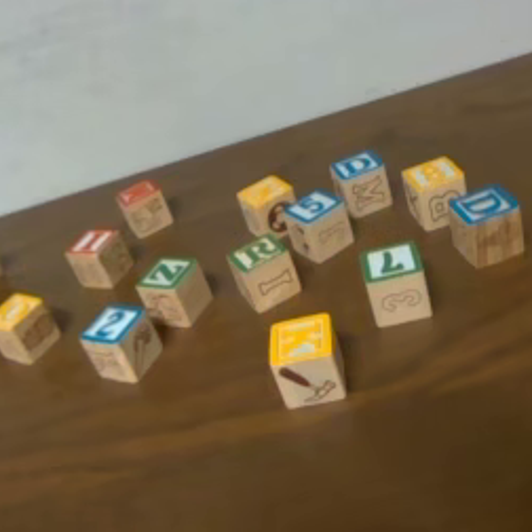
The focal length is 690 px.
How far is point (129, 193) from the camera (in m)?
0.53
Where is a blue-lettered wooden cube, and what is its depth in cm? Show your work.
Position in the image: (486, 210)
Edge pixels: (477, 192), (497, 263)
Size in pixels = √((497 − 477)² + (263 − 192)²) = 74 px
Actual size ≈ 4.1 cm
Depth = focal length × actual size / size in pixels = 690 × 4.1 / 74 = 38.2 cm
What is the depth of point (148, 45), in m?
0.58
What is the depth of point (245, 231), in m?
0.49
